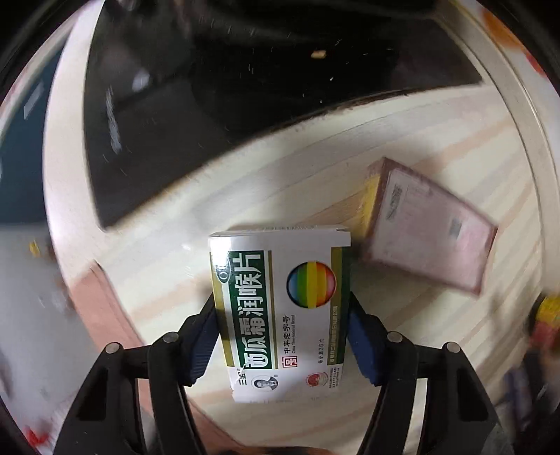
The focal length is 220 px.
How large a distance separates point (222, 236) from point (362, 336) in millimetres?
79

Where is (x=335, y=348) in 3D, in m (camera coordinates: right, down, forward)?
(0.030, 0.060, 0.104)

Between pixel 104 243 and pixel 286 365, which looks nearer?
pixel 286 365

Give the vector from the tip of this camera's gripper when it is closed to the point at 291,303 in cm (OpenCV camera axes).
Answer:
(0.5, -0.3, -3.0)

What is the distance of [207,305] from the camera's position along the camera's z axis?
0.339ft

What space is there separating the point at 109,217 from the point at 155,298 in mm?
77

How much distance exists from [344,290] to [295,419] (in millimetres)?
152

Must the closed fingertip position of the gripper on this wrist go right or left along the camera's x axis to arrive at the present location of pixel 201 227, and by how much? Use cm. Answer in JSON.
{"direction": "left", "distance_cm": 5.2}

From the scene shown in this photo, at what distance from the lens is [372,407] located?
0.14 m

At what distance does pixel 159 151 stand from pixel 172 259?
80mm

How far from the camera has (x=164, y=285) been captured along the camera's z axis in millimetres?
135

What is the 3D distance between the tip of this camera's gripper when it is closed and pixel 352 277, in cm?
4.9

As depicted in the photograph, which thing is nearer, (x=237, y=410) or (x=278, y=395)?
(x=278, y=395)

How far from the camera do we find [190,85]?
0.412ft

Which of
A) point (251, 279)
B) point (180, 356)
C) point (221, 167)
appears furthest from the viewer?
point (221, 167)

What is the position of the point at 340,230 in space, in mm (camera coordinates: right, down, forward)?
(27, -4, 98)

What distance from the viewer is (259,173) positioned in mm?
132

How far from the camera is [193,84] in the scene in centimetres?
12.6

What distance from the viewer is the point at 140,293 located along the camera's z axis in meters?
0.14

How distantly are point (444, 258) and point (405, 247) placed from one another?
0.118ft

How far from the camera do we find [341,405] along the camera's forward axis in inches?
5.71

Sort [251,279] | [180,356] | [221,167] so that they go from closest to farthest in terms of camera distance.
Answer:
[180,356], [251,279], [221,167]

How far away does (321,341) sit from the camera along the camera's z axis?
0.10 meters

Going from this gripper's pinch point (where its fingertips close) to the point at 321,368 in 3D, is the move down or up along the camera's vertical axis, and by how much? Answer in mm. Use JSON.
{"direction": "down", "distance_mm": 39}

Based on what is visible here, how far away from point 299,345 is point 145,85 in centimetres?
23.3

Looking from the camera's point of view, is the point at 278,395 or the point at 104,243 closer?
the point at 278,395

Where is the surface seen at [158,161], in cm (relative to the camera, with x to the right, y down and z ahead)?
(-9.0, -5.6, 13.0)
